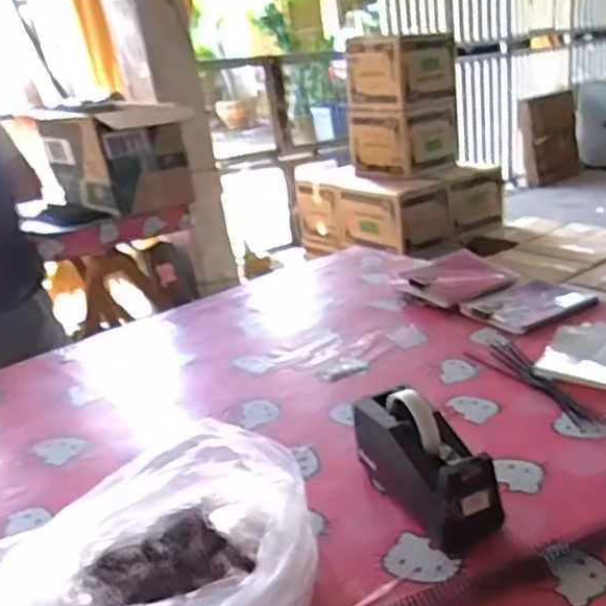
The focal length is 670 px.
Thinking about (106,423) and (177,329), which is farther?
(177,329)

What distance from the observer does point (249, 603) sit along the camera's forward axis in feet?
1.897

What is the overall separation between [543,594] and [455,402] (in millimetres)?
375

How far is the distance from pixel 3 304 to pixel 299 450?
1259 mm

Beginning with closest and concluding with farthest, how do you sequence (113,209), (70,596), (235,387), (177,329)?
(70,596) < (235,387) < (177,329) < (113,209)

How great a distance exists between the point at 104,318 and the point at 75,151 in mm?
518

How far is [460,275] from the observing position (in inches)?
51.85

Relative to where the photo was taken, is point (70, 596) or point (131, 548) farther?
point (131, 548)

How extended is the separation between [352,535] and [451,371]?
1.271 feet

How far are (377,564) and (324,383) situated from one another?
16.71 inches

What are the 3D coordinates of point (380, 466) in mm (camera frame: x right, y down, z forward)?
(87, 186, 738)

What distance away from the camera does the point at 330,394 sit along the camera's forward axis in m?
0.998

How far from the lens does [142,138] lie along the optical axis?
7.359 ft

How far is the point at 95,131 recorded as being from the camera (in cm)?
217.4

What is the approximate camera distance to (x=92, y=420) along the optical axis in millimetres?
1023

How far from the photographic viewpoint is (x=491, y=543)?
63.6 cm

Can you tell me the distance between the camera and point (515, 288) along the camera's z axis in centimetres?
127.6

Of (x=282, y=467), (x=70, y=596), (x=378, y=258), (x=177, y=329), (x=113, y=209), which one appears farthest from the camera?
(x=113, y=209)

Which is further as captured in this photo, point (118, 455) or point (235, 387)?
point (235, 387)

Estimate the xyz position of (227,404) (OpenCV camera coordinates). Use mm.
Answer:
(-106, 155, 1021)

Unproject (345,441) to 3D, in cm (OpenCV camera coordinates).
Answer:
(5.7, 18.4, 87.0)

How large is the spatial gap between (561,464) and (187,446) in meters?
0.425

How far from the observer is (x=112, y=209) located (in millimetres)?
2230
